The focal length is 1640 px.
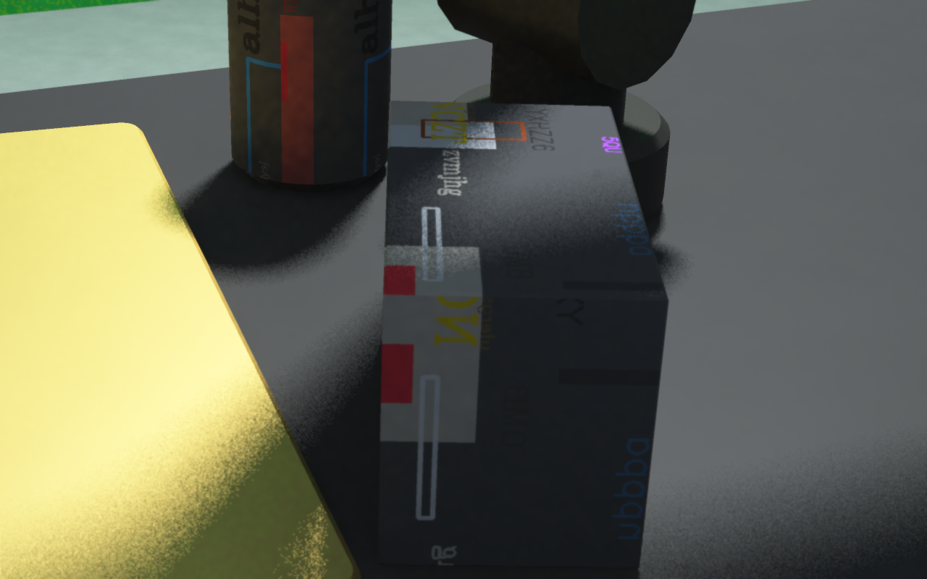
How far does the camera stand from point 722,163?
2.279 feet

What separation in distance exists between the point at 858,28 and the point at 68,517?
573 millimetres

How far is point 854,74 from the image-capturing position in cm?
80.2

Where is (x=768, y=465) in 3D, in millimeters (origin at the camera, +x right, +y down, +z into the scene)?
(91, 53, 488)

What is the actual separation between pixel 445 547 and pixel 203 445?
0.258 feet

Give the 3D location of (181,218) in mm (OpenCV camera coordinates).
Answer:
(-103, -26, 597)

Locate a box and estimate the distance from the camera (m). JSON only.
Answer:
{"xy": [516, 339], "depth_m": 0.406}

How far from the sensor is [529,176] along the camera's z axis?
0.465m

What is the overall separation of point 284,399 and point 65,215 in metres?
0.137

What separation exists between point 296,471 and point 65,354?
9.7 cm

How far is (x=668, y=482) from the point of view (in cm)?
47.8

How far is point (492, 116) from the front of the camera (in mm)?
506

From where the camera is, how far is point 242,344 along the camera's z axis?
0.516 m

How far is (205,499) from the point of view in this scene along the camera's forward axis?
44.0cm

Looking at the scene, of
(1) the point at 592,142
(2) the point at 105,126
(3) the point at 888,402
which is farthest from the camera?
(2) the point at 105,126

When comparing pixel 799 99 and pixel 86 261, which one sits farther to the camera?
pixel 799 99

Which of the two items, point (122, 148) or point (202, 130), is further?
point (202, 130)

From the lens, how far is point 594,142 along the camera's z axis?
0.490 meters
